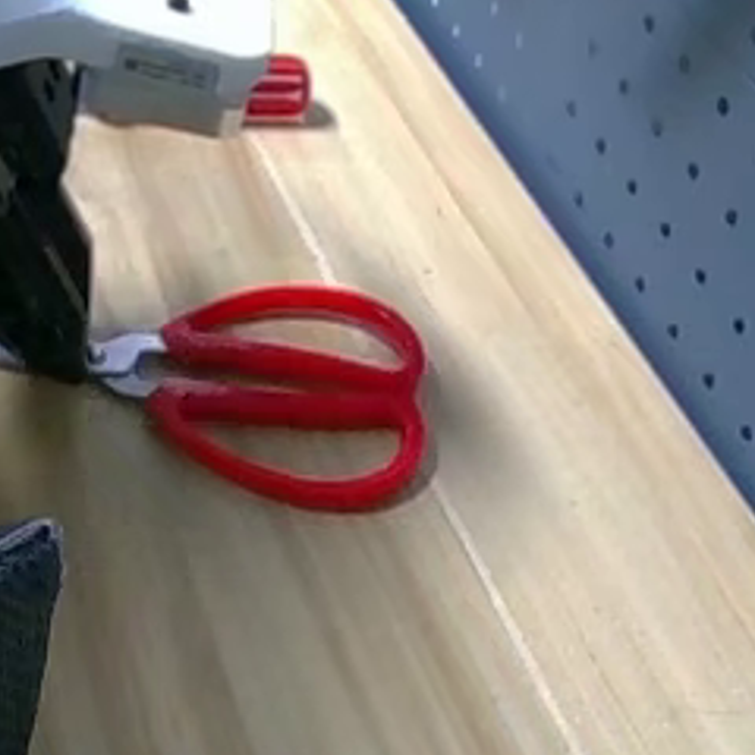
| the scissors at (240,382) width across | 4 inches. |
